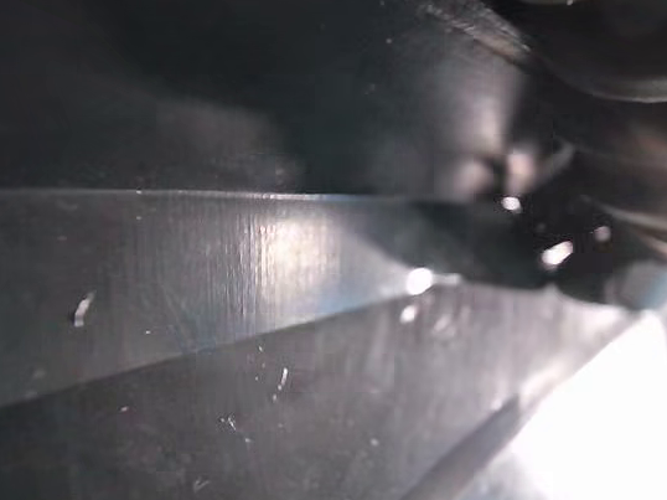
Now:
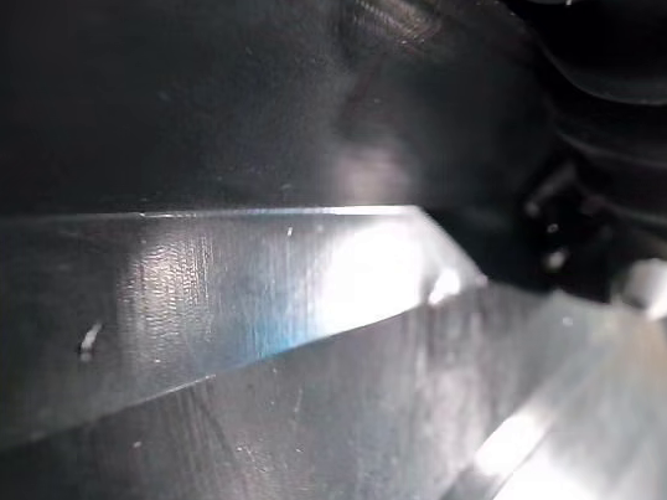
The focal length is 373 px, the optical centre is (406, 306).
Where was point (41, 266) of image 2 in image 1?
moved
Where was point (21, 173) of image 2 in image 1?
moved
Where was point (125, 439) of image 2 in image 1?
moved
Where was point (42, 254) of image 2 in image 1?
moved
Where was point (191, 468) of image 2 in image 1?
moved
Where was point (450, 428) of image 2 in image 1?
moved
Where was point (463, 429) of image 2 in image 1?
moved
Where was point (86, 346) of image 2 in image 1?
moved
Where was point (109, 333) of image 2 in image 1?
moved
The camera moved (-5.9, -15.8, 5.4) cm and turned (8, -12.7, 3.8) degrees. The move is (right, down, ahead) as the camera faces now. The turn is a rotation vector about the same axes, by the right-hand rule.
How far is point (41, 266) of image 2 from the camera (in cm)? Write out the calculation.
In image 1: it moved, so can't triangulate
Estimated depth ≈ 9.3 cm
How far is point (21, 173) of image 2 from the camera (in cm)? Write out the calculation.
In image 1: it moved, so can't triangulate
Estimated depth ≈ 8.7 cm
